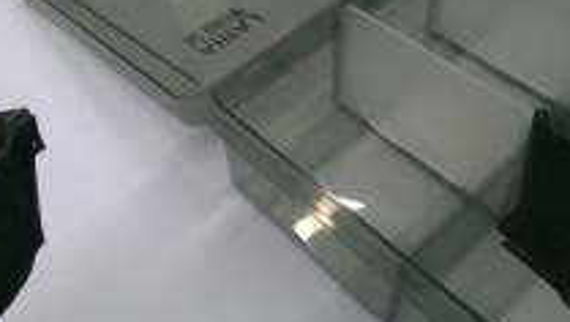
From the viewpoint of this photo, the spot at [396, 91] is 7 inches away.
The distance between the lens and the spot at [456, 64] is 8 inches.
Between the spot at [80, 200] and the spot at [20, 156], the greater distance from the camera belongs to the spot at [80, 200].
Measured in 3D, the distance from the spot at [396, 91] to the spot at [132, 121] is 4 inches.
